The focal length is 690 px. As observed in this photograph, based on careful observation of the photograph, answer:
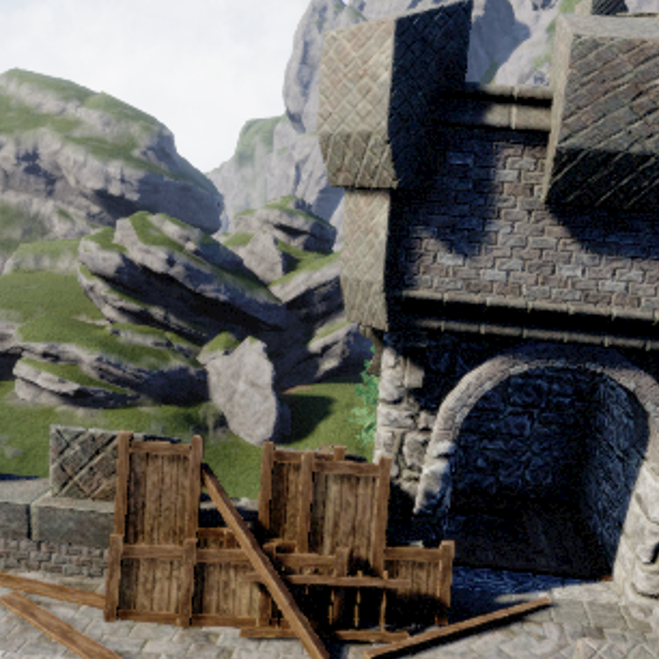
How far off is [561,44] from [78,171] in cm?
8315

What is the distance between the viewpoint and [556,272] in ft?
27.7

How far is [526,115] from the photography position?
823cm

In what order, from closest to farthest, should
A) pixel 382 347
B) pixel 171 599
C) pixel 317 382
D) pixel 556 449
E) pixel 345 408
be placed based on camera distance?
pixel 171 599
pixel 382 347
pixel 556 449
pixel 345 408
pixel 317 382

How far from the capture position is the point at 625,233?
27.1 ft

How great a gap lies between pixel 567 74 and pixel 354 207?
2.97m

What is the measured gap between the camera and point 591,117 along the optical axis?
25.1 feet

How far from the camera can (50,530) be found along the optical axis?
32.2ft

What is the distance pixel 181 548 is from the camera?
8.93 meters

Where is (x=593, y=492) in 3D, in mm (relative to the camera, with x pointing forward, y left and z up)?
(12192, -4943, -3029)

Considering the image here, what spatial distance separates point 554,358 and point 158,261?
56.9 m

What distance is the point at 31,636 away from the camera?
854cm

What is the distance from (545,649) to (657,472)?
2823mm

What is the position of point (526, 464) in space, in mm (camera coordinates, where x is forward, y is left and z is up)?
(13375, -4009, -2718)

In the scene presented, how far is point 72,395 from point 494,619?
53.9 m

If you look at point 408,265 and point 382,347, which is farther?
point 382,347

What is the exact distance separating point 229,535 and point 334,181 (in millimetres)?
4812

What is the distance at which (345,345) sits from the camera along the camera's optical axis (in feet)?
219

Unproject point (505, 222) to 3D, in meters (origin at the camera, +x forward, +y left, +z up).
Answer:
(8.46, -2.20, 1.30)

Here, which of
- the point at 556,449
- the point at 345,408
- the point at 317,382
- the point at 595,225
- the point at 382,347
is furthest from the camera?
the point at 317,382

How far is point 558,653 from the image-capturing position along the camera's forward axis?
8378 mm

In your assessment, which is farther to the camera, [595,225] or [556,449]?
[556,449]

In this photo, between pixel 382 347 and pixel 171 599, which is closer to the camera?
pixel 171 599
